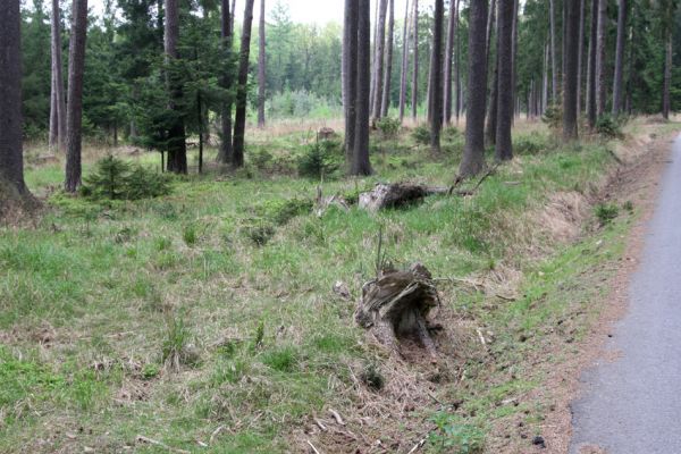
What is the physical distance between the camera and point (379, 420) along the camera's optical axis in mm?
5246

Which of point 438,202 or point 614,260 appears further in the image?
point 438,202

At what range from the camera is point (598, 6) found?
30.9 m

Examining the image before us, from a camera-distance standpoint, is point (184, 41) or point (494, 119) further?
point (494, 119)

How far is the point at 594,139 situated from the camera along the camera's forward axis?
23484mm

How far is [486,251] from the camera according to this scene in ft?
31.7

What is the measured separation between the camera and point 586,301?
7289 mm

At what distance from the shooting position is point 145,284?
7.78 metres

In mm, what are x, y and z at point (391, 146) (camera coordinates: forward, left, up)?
(25984, -2123, 3363)

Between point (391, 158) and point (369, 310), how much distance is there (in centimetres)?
1577

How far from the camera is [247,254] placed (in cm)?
923

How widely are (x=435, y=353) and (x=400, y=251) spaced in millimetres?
2948

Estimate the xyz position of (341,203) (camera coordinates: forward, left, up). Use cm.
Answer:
(1173, -1, 44)

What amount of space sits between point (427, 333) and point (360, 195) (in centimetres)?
565

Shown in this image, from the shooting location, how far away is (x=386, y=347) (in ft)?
20.3

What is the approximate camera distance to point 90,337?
631 centimetres

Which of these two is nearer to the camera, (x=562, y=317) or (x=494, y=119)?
(x=562, y=317)

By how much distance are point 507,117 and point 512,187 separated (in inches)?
275

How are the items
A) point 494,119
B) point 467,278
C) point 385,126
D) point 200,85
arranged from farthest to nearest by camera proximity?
point 385,126 > point 494,119 > point 200,85 > point 467,278

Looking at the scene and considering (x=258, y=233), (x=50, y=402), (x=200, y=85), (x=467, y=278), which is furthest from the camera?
(x=200, y=85)

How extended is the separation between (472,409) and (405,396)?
657 mm

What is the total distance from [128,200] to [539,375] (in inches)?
425

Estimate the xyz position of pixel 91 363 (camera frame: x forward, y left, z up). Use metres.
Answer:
(5.64, 2.27, -1.25)
